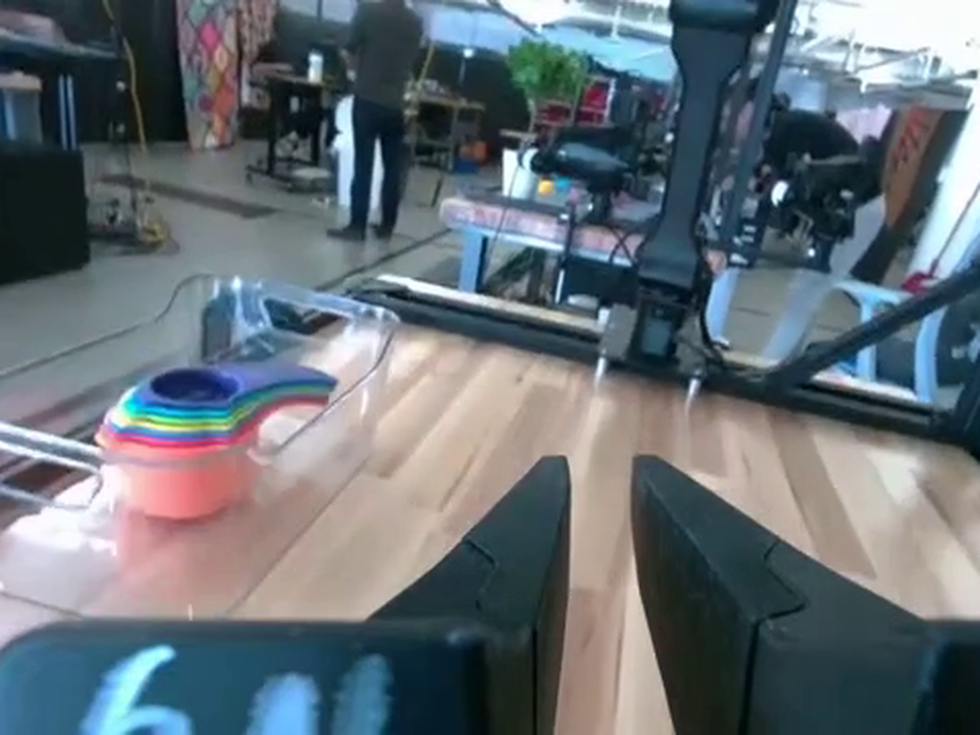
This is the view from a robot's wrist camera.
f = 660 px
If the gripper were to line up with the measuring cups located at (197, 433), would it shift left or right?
Left
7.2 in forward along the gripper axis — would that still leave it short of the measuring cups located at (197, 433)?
Yes
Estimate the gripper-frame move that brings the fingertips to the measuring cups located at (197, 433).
Left 8.2 in, down 4.1 in, forward 9.6 in
